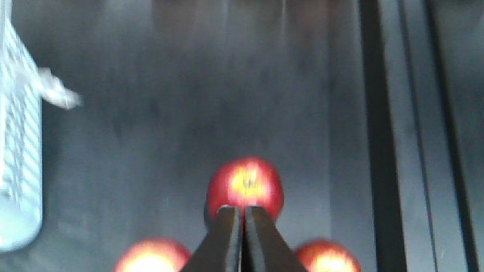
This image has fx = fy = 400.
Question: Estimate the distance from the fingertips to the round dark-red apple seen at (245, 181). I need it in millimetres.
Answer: Approximately 239 millimeters

